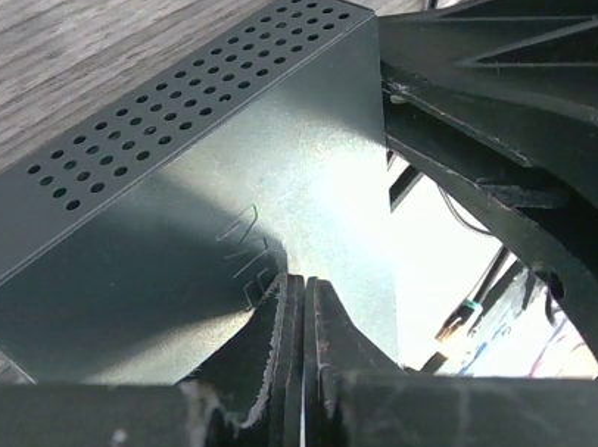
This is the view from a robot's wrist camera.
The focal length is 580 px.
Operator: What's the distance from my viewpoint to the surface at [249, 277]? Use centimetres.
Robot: 13.7cm
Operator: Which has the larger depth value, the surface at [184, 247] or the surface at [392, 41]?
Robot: the surface at [392, 41]
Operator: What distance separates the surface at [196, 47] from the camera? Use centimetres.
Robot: 12.6cm
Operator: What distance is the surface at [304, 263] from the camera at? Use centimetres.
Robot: 15.1cm
